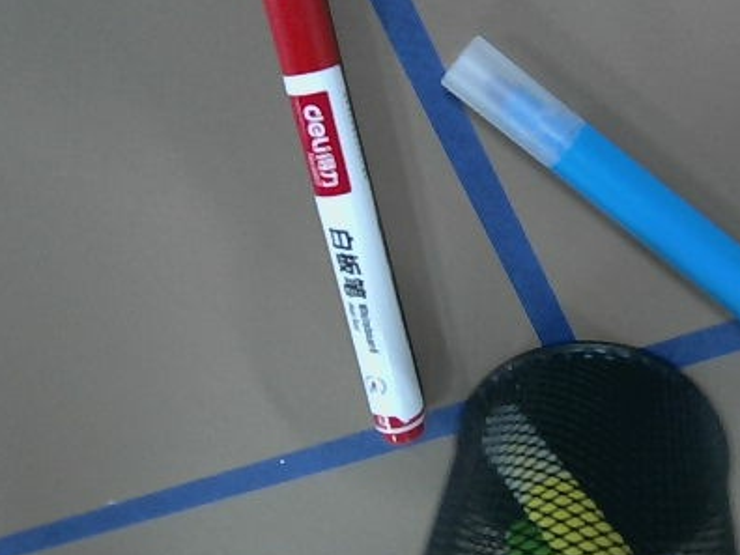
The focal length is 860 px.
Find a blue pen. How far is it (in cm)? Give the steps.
Location: (484, 79)
Edges: (639, 238), (673, 194)
Size in pixels = sqrt((673 - 639)^2 + (238 - 194)^2) = 56 px
Physical size: about 1.4 cm
Depth = focal length * physical size / size in pixels = 860 * 1.4 / 56 = 21.5 cm
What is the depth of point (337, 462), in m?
0.279
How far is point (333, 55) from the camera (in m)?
0.219
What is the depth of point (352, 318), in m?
0.242
